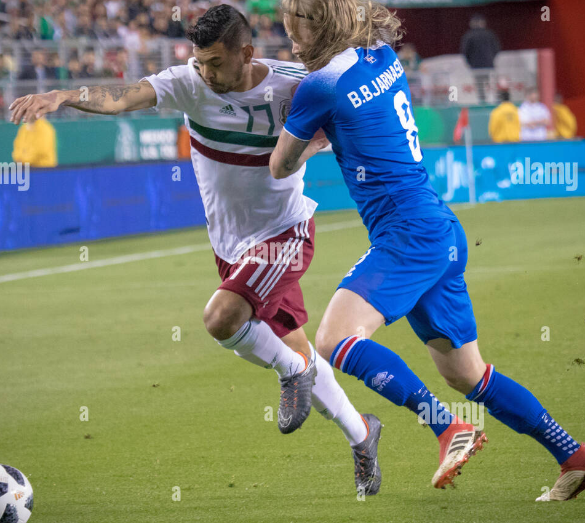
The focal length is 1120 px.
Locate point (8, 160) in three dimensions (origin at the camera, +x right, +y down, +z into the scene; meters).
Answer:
(-4.68, -1.67, 18.47)

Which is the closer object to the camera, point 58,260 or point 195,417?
point 195,417

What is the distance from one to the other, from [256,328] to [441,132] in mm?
20808

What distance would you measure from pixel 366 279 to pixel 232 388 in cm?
345

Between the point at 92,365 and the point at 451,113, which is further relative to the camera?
the point at 451,113

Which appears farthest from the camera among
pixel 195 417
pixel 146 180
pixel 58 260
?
pixel 146 180

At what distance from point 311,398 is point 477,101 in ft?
74.2

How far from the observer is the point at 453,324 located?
15.5 ft

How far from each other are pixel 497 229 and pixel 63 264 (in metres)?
6.43

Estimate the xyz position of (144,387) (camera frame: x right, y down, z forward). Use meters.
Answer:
(-1.04, 0.89, 7.87)

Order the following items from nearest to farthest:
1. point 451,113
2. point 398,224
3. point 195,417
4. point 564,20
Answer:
1. point 398,224
2. point 195,417
3. point 451,113
4. point 564,20

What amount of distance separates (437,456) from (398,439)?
0.46 meters

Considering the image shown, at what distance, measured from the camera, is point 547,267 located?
41.9 ft

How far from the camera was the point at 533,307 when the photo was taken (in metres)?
10.4

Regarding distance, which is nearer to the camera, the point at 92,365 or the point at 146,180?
the point at 92,365

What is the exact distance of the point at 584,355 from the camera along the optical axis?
8.24 m

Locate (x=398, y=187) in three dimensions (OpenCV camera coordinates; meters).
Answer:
(0.44, -0.31, 4.66)

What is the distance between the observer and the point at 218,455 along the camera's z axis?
5.98 metres

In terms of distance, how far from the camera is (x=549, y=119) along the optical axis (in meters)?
26.5

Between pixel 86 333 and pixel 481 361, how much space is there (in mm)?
5807

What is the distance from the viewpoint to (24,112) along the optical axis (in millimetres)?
4631

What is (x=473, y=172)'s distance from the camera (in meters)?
21.9

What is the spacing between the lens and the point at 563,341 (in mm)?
8793
